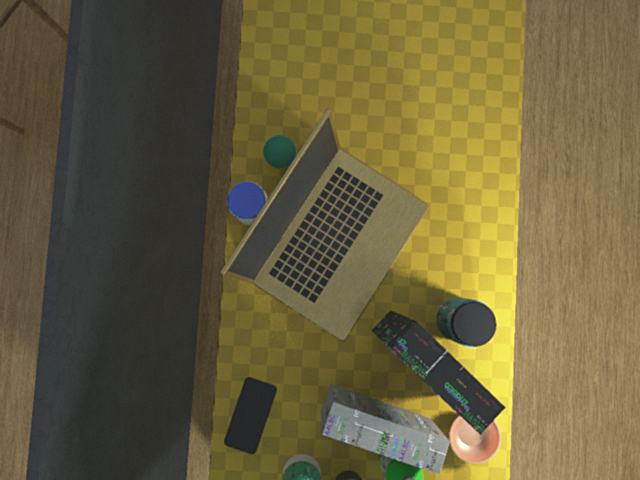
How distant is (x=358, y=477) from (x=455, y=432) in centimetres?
21.5

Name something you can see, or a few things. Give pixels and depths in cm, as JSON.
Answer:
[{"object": "box", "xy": [439, 370], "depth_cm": 82.7}]

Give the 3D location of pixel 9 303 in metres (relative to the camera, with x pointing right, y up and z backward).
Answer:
(-1.157, -0.237, -2.011)

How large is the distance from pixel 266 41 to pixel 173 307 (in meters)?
0.863

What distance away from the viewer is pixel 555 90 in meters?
2.099

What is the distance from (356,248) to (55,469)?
668 mm

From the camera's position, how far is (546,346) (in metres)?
2.030

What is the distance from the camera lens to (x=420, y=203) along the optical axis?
111.1 cm

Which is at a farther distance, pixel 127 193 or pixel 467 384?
pixel 127 193

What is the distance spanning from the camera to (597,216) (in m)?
2.067

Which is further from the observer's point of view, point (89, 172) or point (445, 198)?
point (445, 198)

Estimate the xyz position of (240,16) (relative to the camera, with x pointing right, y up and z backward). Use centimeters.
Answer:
(-30.9, 87.0, -210.1)

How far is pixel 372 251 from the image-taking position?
1103 mm

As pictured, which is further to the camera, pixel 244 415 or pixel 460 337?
pixel 244 415

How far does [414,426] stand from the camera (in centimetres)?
96.0

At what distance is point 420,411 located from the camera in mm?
1094

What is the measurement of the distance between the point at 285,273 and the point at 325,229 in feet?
0.398

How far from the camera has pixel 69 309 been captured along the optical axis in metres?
0.929
